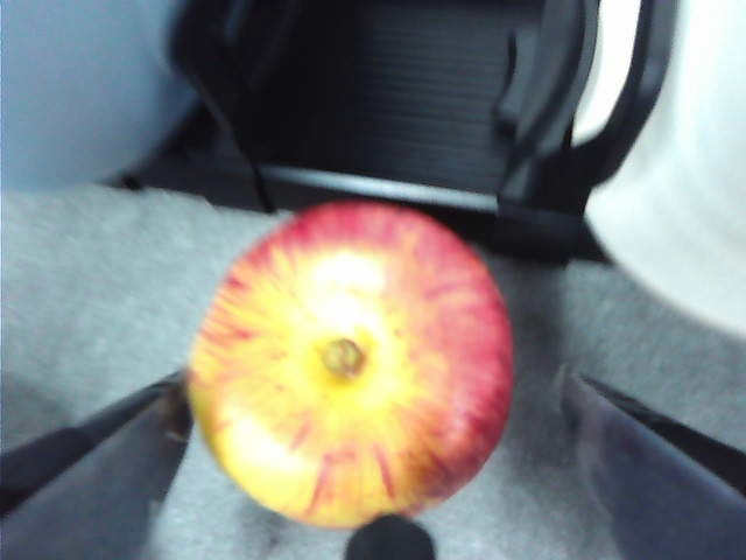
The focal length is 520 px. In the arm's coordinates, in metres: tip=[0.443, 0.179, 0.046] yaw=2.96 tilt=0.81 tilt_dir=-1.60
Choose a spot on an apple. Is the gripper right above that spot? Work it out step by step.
Apple: at (350, 362)
Spot straight below the gripper: (381, 379)
Offset right in the image ~ 0.000 m
Offset up in the image ~ -0.005 m (as if seen from straight overhead; perspective puts the point's pixel above the landing spot)
Image right, in the arm's axes = (cos(yaw), sin(yaw)) = (cos(2.96), sin(2.96)) = (-0.984, 0.181)
Image up, in the arm's axes = (-sin(yaw), cos(yaw)) = (-0.181, -0.984)
Move = offset right * image right + offset up * image up = 0.000 * (-0.984, 0.181) + (-0.005) * (-0.181, -0.984) = (0.001, 0.005) m
Target = tip + move = (0.443, 0.179) + (0.001, 0.005) = (0.444, 0.184) m
Distance to move = sqrt(0.001**2 + 0.005**2) = 0.005 m
Lined up (within 0.02 m)? 0.005 < 0.02, so yes
